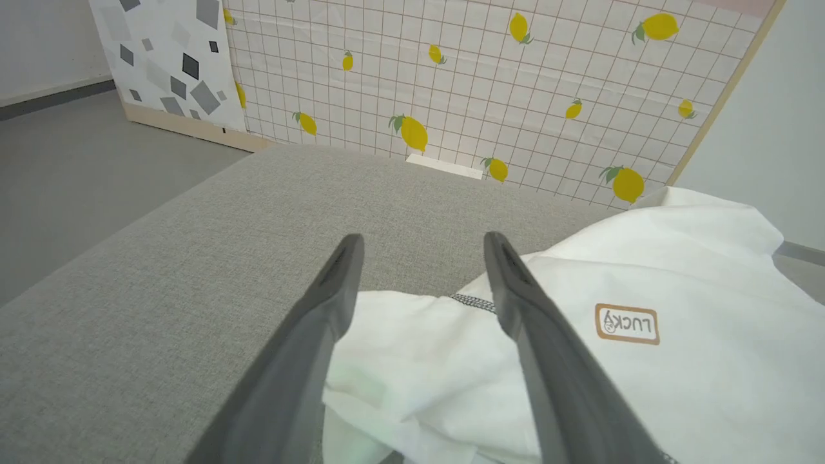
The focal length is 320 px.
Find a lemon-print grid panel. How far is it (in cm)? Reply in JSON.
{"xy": [451, 77], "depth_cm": 80.0}
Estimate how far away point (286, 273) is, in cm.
24.3
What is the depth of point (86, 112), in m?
1.272
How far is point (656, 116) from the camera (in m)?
0.723
